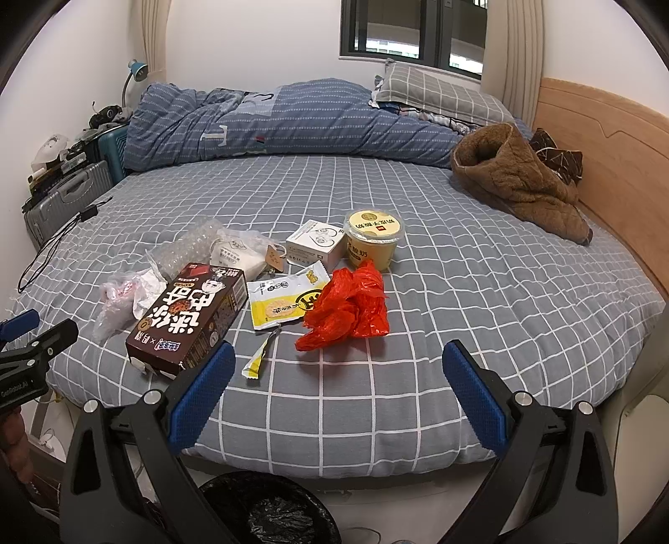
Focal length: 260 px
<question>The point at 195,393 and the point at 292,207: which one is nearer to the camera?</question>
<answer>the point at 195,393</answer>
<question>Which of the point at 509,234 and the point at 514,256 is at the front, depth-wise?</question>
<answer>the point at 514,256</answer>
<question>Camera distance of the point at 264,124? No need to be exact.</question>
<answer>approx. 0.80 meters</answer>
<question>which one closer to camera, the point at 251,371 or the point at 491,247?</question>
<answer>the point at 251,371</answer>
